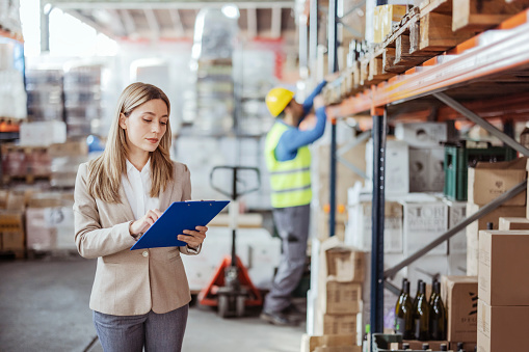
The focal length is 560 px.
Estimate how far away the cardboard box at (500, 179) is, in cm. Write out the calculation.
Edge pixels: (467, 177), (526, 177)
Physical span ≈ 34.2 cm
Apparent span = 526 - 467 = 59 px
Depth = focal length × physical span / apparent span = 560 × 34.2 / 59 = 324.6 cm
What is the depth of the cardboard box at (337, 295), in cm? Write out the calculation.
Edge pixels: (319, 296), (361, 296)
Physical span ≈ 29.2 cm
Apparent span = 361 - 319 = 42 px
Depth = focal length × physical span / apparent span = 560 × 29.2 / 42 = 389.3 cm
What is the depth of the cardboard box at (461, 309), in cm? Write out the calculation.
Edge pixels: (459, 276), (459, 341)
Physical span ≈ 35.0 cm
Apparent span = 341 - 276 = 65 px
Depth = focal length × physical span / apparent span = 560 × 35.0 / 65 = 301.5 cm
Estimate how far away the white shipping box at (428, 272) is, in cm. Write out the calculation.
Edge pixels: (427, 254), (427, 298)
Physical span ≈ 29.9 cm
Apparent span = 298 - 254 = 44 px
Depth = focal length × physical span / apparent span = 560 × 29.9 / 44 = 380.5 cm
